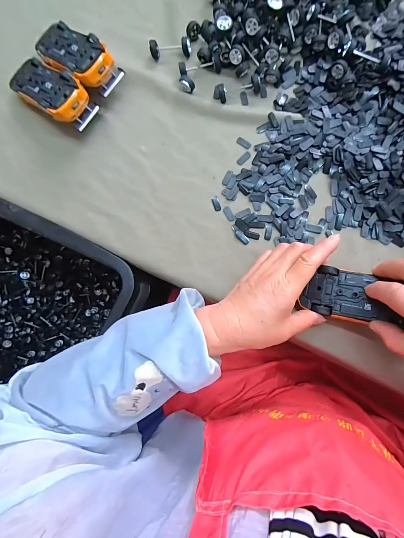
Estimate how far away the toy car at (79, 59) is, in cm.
35.6
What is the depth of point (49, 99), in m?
0.330
